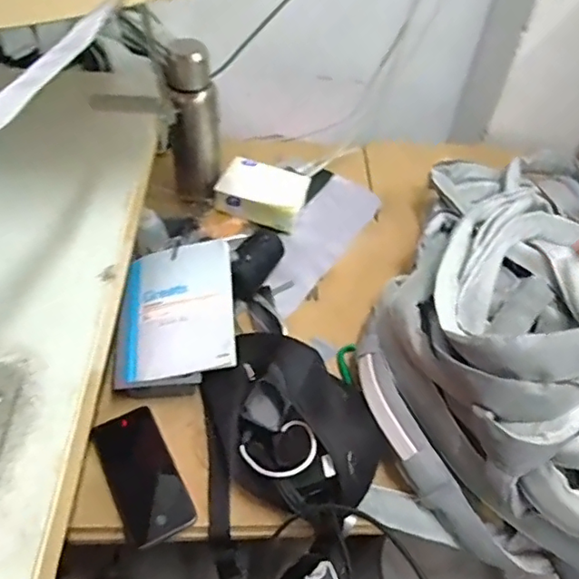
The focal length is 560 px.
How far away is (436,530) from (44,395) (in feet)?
1.46

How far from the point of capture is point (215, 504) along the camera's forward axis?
651 millimetres

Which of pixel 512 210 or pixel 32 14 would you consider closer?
pixel 512 210

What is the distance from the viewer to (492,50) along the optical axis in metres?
1.03

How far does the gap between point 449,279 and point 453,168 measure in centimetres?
39.7

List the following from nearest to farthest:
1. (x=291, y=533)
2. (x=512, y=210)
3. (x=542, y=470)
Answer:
1. (x=542, y=470)
2. (x=291, y=533)
3. (x=512, y=210)

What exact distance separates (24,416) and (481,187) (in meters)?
0.80

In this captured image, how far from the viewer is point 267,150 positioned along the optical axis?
3.479ft

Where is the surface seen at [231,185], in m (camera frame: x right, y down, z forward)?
(-0.091, -0.165, 0.884)

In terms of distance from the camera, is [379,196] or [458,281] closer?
[458,281]

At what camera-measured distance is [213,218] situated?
925mm

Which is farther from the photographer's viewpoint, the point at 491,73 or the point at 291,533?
the point at 491,73

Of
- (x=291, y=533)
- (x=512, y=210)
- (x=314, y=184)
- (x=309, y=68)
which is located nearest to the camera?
(x=291, y=533)

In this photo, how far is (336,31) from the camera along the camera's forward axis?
3.691ft

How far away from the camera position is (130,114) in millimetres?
694

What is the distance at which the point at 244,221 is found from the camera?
2.975 feet

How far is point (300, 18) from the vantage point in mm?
1118

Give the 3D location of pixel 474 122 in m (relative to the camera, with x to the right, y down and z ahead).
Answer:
(0.381, -0.344, 1.152)

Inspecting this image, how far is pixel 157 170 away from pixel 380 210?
1.288 feet

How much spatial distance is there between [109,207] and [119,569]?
72.4 cm

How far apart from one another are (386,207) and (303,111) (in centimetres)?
41.2

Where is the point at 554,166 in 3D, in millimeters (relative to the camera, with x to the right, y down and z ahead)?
(479, -223, 1010)

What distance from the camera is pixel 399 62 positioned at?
114.0 cm
